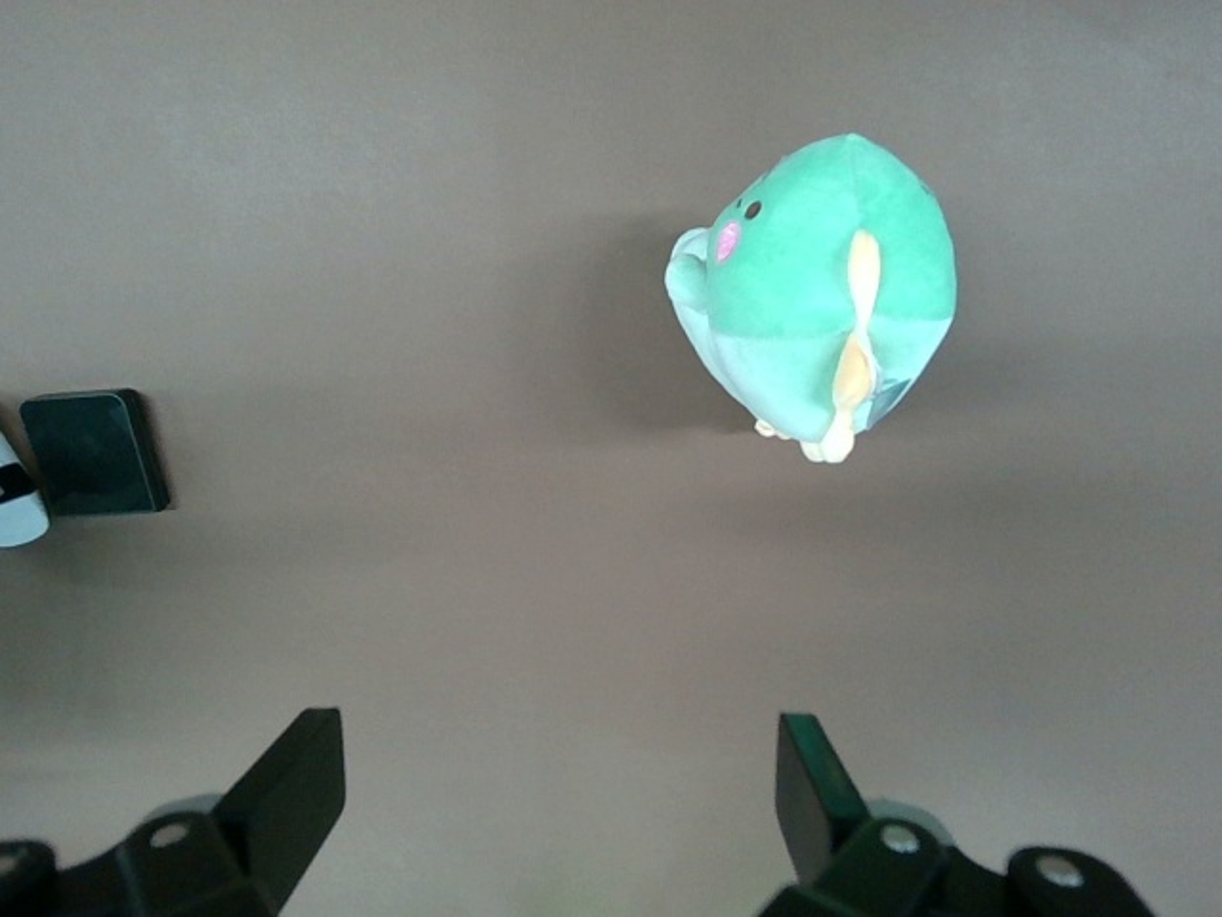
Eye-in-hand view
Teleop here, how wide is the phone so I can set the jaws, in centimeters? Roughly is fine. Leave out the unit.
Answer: 8
